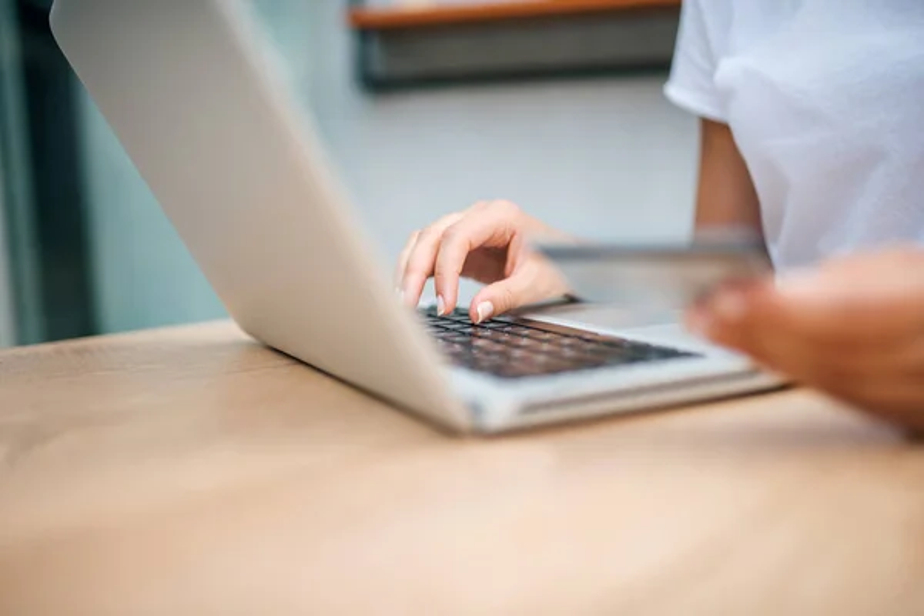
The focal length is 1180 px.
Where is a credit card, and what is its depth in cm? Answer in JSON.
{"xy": [655, 268], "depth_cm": 41.9}
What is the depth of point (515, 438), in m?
0.410
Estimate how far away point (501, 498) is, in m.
0.368
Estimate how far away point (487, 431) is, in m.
0.410
